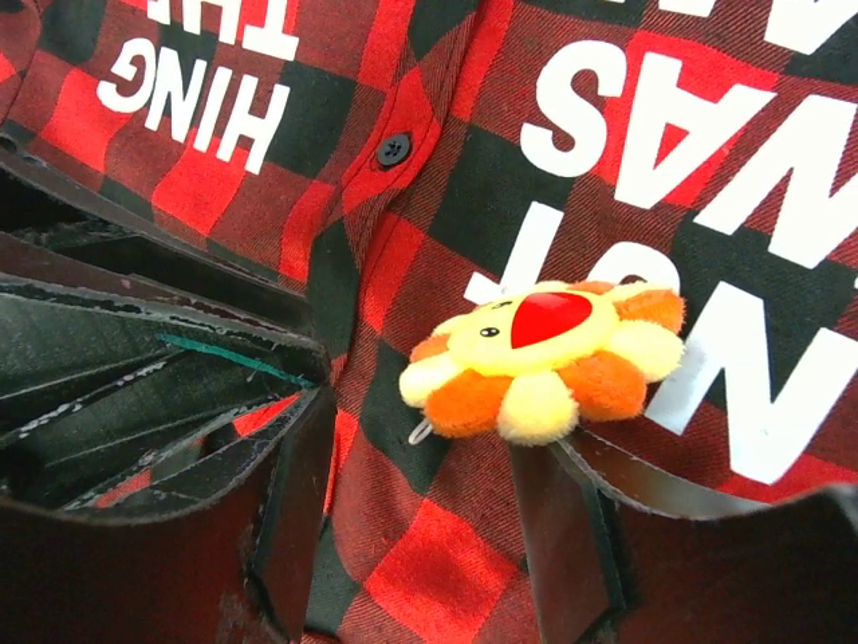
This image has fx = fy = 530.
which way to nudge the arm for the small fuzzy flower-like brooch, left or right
right
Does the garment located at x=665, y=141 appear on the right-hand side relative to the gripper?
yes
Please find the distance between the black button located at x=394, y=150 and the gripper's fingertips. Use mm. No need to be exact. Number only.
81
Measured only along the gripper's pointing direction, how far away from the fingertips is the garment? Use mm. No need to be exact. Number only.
40
